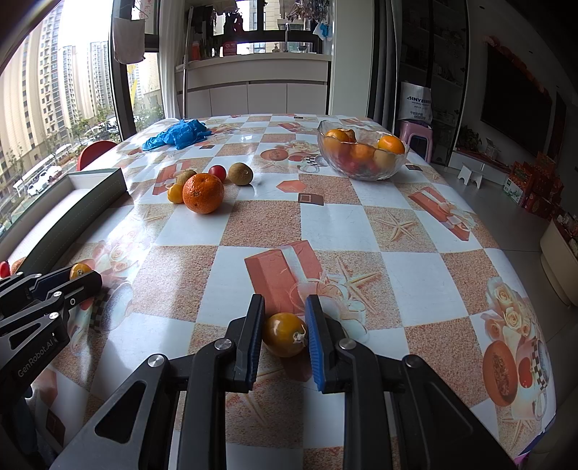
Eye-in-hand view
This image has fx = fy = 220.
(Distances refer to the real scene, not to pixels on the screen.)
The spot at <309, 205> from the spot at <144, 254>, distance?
15.7 centimeters
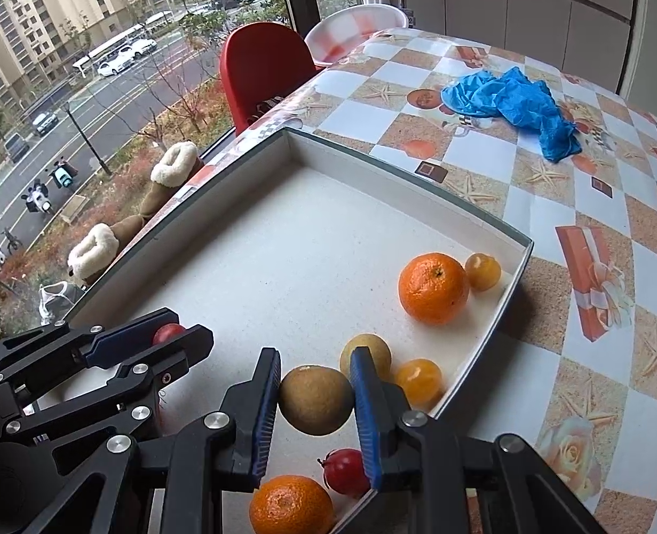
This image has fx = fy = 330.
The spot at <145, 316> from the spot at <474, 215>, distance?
19.9 centimeters
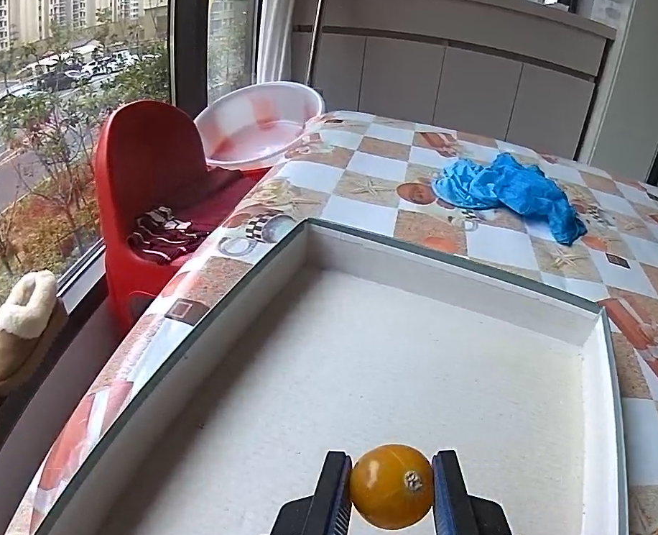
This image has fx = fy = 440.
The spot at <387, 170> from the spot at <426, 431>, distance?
34.5 centimeters
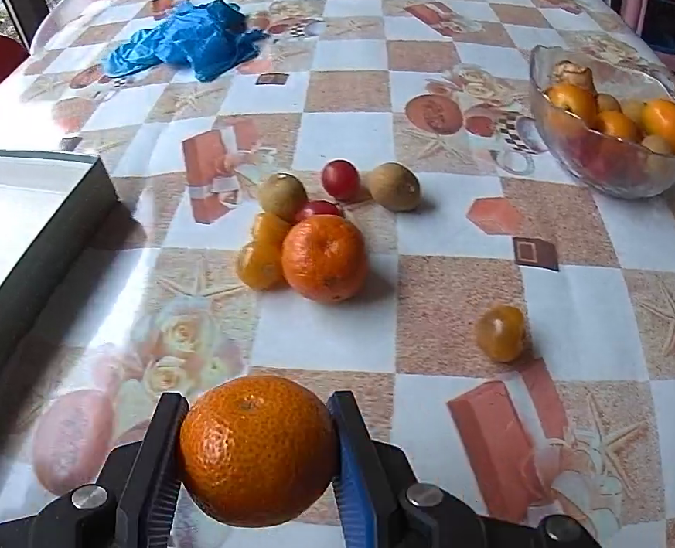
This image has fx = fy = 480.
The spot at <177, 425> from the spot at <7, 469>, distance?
14.4 centimeters
